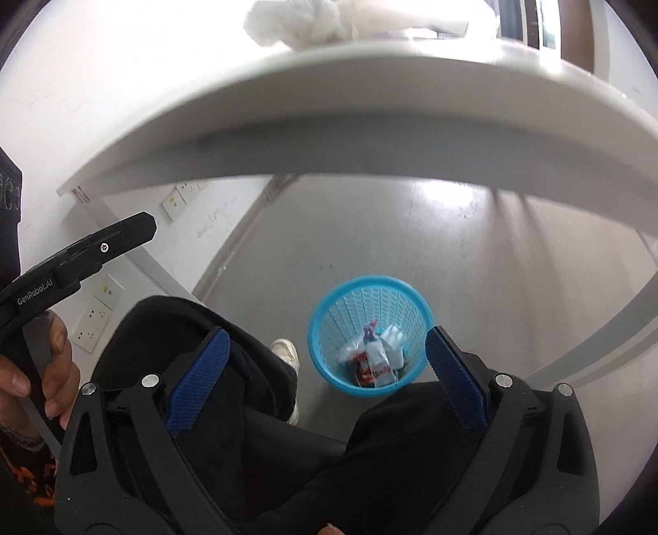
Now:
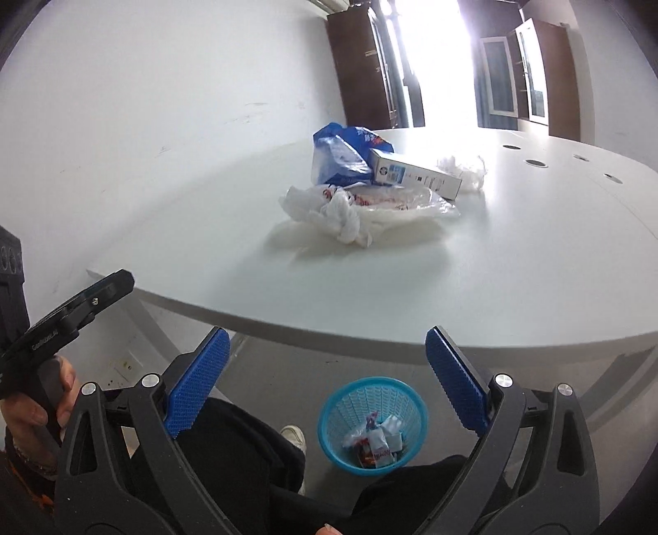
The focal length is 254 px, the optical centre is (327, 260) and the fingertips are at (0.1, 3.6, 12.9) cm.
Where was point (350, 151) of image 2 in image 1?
out of view
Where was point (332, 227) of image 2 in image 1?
[304, 16]
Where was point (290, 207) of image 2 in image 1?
[255, 20]
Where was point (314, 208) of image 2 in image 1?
[282, 5]
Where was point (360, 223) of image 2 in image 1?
[340, 10]
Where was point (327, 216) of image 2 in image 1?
[298, 5]
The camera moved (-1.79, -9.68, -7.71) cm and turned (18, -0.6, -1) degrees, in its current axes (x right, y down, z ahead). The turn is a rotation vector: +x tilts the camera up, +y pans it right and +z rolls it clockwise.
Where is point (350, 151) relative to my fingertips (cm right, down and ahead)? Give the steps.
Match in image 1: out of view, so can't triangulate
Estimated depth ≈ 29.3 cm
Right of the camera ≈ 2.9 cm
Down from the camera ≈ -13.5 cm
From the fingertips = (right, down, depth) - fingertips = (2.9, -13.5, 29.3) - (0.1, 3.6, 12.9) = (2.8, -17.1, 16.4) cm
Is that point where the fingertips would close? no
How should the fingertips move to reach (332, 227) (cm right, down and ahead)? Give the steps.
Match in image 1: (304, 16)
Lens distortion: too large to triangulate
Estimated depth ≈ 24.1 cm
Right of the camera = (x - centre x) * depth / focal length = (332 - 327) * 24.1 / 254 = 0.5 cm
Down from the camera = (y - centre y) * depth / focal length = (227 - 260) * 24.1 / 254 = -3.1 cm
From the fingertips = (right, down, depth) - fingertips = (0.5, -3.1, 24.1) - (0.1, 3.6, 12.9) = (0.4, -6.7, 11.2) cm
Is that point where the fingertips would close? no
